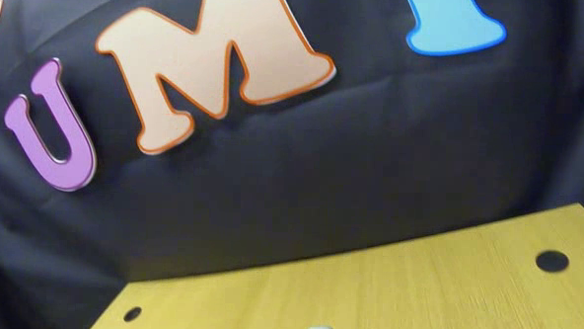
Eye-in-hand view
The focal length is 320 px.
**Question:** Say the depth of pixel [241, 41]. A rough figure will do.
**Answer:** 0.50 metres

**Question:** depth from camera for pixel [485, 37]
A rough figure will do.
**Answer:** 0.41 metres

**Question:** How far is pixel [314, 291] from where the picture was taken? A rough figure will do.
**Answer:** 0.47 metres

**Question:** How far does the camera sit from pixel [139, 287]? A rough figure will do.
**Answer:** 0.72 metres

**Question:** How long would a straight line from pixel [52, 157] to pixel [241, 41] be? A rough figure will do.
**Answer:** 0.48 metres

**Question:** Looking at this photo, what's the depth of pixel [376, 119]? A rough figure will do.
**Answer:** 0.49 metres

